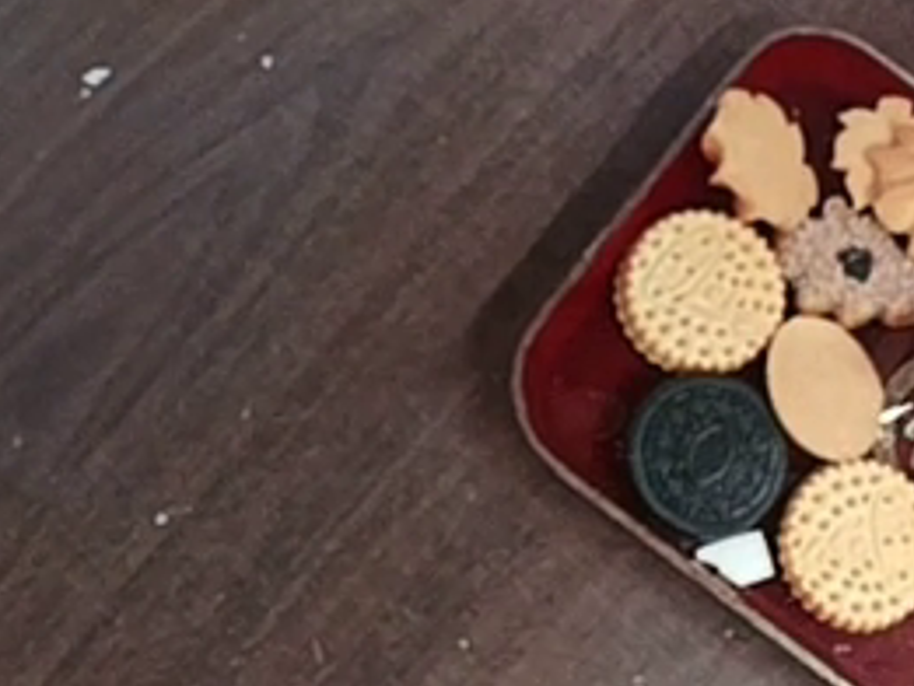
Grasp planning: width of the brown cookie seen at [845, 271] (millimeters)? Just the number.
44
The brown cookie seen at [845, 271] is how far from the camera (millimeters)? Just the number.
332
